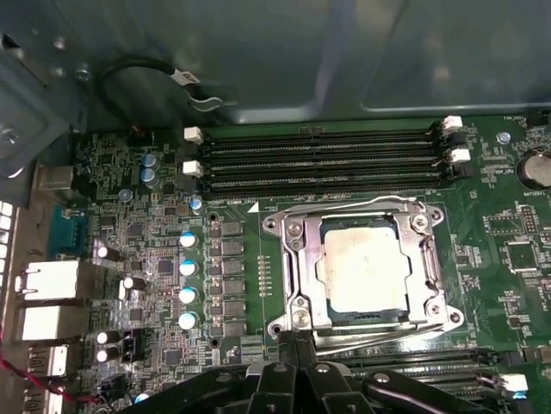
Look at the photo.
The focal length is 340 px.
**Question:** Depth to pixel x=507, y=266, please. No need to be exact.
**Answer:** Close to 19 centimetres.

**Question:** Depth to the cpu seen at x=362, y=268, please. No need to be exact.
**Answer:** Close to 18 centimetres.

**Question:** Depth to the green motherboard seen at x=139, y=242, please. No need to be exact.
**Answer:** Close to 19 centimetres.

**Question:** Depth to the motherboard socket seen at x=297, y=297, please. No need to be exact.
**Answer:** Close to 18 centimetres.

